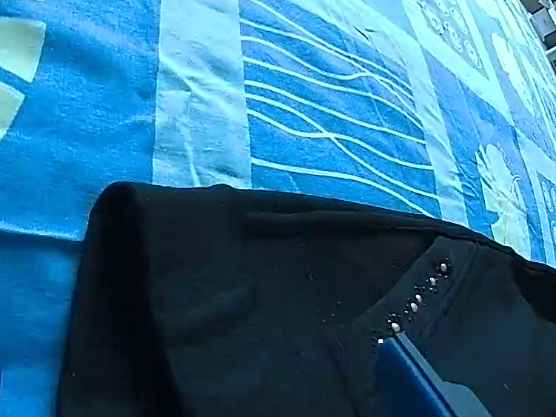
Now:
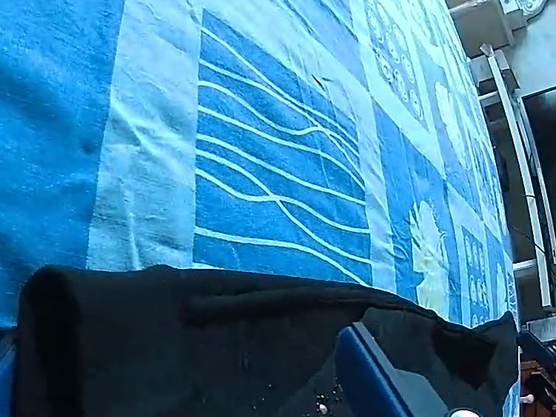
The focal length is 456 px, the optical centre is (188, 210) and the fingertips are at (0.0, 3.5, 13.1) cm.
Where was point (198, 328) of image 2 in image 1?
[258, 240]
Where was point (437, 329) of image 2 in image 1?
[517, 267]
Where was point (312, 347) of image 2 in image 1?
[378, 271]
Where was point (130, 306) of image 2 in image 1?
[192, 217]
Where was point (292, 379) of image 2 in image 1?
[359, 298]
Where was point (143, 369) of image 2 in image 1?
[207, 271]
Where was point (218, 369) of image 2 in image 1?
[280, 277]
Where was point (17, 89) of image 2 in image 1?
[76, 52]
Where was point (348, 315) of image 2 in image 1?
[414, 241]
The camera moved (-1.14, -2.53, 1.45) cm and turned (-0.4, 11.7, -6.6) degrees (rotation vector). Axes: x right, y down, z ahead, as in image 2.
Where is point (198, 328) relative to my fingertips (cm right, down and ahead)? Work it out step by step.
In image 1: (258, 240)
Lens distortion: small
Without the rotation = (258, 240) rotated by (0.4, -11.7, 6.6) degrees = (161, 239)
Shift in y = 239 − 328 = -89 px
Pixels from centre = 239 − 210 = 29 px
Depth = (focal length × move down − pixels from centre × move ahead) / shift = (456 × (-2.53) − 29 × 1.45) / (-89) = (-1153.68 − 42.05) / (-89) = -1195.73 / (-89) = 13.4 cm
Right of the camera = (x − centre x) × depth / focal length = (198 − 188) × 13.4 / 456 = 0.3 cm
Down from the camera = (y − centre y) × depth / focal length = (328 − 210) × 13.4 / 456 = 3.5 cm
Offset = (right, down, depth) − fingertips = (0.3, 3.5, 13.4) − (0.0, 3.5, 13.1) = (0.3, 0.0, 0.3) cm
Is that point where the fingertips would close? yes
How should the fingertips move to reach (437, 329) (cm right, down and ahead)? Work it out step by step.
In image 1: (517, 267)
Lens distortion: too large to triangulate
Estimated depth ≈ 28.5 cm
Right of the camera ≈ 18.0 cm
Down from the camera ≈ 8.6 cm
Offset = (right, down, depth) − fingertips = (18.0, 8.6, 28.5) − (0.0, 3.5, 13.1) = (18.0, 5.1, 15.4) cm
Is that point where the fingertips would close? no
